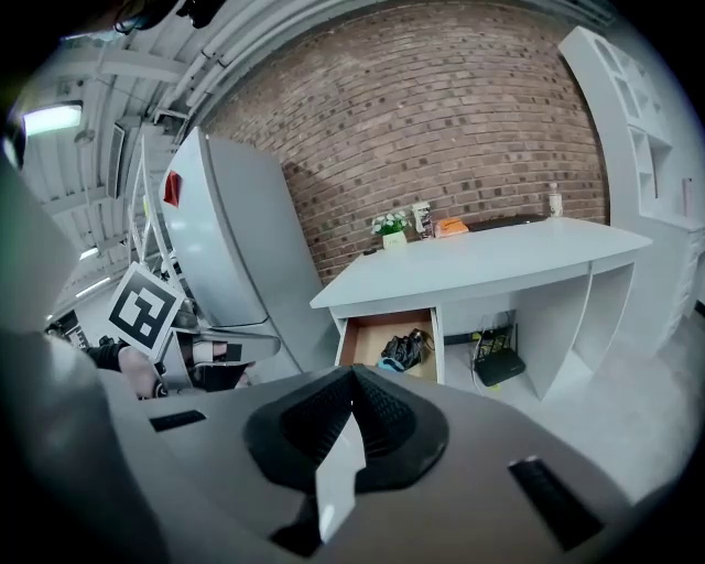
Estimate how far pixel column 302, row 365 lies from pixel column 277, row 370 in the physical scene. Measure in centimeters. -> Best guess: 13.7 cm.
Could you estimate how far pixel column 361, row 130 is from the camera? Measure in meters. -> It's about 0.708 m away.
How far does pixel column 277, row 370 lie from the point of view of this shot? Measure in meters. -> Approximately 0.737 m.
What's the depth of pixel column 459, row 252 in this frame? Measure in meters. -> It's roughly 0.486 m from the lens.
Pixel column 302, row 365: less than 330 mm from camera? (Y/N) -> N
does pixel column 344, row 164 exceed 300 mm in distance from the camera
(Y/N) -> Y
